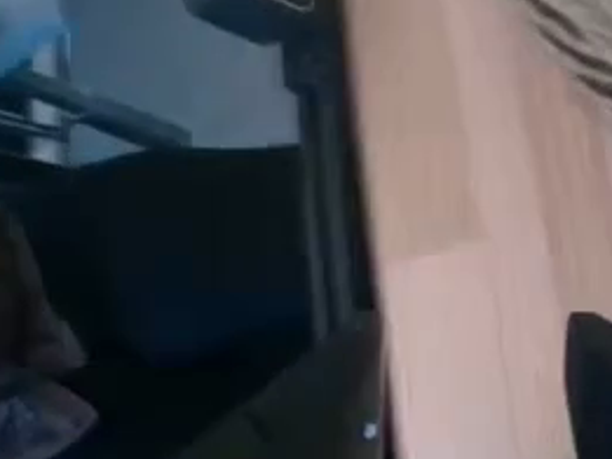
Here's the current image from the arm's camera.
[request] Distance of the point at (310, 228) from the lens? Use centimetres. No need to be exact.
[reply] 30 cm
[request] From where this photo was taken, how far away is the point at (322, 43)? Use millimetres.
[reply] 307 mm
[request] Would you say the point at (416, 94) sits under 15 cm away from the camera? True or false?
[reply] False
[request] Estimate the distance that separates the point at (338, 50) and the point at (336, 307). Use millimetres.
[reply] 104 mm
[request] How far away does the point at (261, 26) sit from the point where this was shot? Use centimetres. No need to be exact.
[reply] 31 cm
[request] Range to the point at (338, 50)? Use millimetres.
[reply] 309 mm
